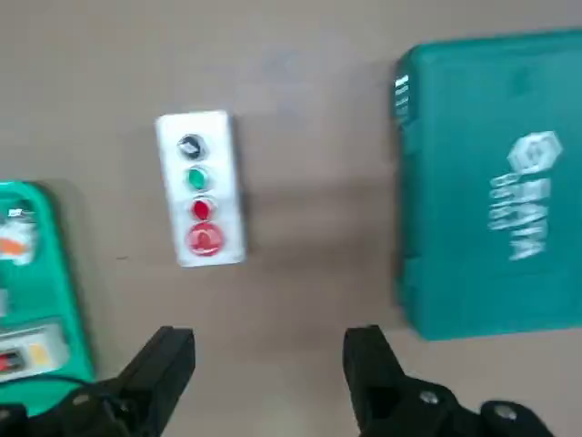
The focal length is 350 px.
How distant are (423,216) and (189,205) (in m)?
0.261

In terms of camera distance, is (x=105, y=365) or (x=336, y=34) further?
(x=105, y=365)

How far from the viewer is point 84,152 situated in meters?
0.436

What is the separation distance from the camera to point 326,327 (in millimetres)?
506

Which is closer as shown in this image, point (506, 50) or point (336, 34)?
point (506, 50)

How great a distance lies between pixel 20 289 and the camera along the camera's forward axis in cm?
47.9

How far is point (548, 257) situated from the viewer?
406 mm

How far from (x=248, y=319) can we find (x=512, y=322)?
0.339 meters

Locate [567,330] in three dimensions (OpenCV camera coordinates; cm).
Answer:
(40.7, 16.1, 51.8)

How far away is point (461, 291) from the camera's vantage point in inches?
16.32

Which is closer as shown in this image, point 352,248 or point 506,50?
point 506,50

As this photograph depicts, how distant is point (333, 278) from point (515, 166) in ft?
0.837

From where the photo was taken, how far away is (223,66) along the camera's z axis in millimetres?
414

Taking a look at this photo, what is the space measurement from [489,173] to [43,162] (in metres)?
0.532

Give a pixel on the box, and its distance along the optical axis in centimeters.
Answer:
(201,190), 38.0 centimeters

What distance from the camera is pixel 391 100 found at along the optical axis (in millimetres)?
428

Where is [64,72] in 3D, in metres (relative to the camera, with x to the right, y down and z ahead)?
(-0.271, -0.177, 0.412)

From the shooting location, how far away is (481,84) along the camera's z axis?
1.177 feet
